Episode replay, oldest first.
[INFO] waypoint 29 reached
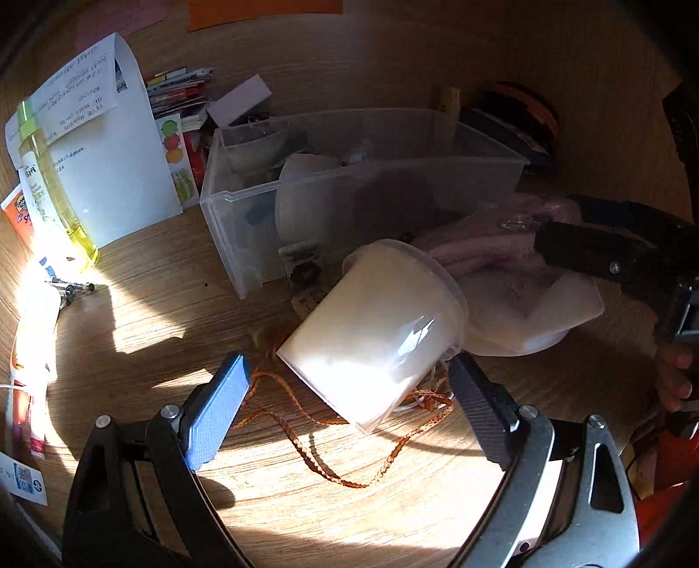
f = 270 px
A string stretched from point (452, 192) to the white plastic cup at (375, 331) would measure 13.7 cm.
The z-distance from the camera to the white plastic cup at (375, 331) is 9.4 cm.
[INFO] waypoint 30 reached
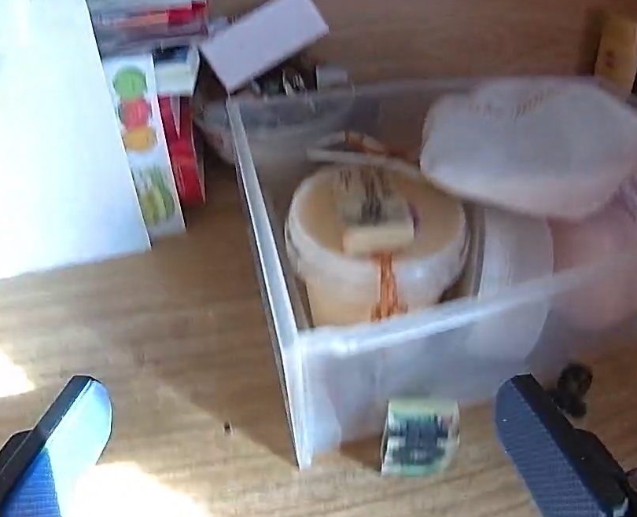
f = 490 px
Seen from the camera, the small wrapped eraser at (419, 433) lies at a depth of 15.6 cm.
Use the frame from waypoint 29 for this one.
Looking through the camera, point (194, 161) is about 23.0 cm away.
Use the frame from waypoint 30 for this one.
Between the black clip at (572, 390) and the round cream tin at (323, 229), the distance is 12.5 cm.
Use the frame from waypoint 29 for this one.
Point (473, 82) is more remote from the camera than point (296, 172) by 19.5 cm.
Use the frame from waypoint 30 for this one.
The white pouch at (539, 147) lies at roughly 15.2 cm from the camera.
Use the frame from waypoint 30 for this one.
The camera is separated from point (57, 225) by 24.5 cm.
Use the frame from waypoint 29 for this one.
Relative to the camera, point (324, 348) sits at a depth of 9.4 cm.
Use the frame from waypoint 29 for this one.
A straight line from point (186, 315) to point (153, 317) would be 3.0 cm long.
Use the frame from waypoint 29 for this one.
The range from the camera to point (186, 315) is 16.2 cm.
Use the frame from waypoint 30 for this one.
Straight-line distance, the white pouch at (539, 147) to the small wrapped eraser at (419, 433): 10.6 cm.
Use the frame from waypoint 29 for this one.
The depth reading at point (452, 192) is 17.9 cm.
